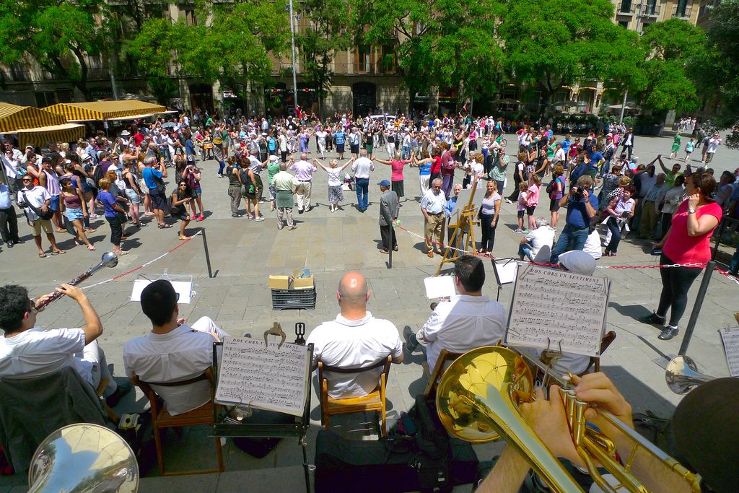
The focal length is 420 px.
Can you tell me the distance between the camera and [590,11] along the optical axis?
1228 inches

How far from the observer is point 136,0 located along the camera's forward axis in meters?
35.3

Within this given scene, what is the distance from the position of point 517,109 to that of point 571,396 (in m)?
44.9

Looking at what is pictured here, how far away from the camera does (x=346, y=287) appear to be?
133 inches

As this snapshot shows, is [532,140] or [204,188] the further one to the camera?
[532,140]

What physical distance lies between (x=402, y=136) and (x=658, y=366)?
18.5 meters

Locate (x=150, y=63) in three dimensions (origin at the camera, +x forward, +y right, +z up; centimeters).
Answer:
(3234, -1700, 1417)

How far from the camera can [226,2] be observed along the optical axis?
34031 mm

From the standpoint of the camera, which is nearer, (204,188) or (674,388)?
(674,388)

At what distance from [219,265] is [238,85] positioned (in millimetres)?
32076

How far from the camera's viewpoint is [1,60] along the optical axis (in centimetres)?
2889

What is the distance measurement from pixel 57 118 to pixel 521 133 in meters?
21.4

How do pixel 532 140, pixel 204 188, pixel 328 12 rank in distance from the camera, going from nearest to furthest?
pixel 204 188, pixel 532 140, pixel 328 12

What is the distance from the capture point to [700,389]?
1227mm

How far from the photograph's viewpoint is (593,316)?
8.38ft

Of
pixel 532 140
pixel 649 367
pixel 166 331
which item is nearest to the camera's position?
pixel 166 331

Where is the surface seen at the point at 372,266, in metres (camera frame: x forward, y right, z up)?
(8.21, 0.05, -0.40)

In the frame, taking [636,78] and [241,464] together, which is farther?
[636,78]

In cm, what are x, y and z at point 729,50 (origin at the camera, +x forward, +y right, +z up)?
(935, 807, 439)

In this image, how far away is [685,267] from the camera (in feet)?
16.3

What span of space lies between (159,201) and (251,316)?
20.5ft

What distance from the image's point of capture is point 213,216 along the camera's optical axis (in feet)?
38.2

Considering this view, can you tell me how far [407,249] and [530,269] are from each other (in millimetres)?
6649
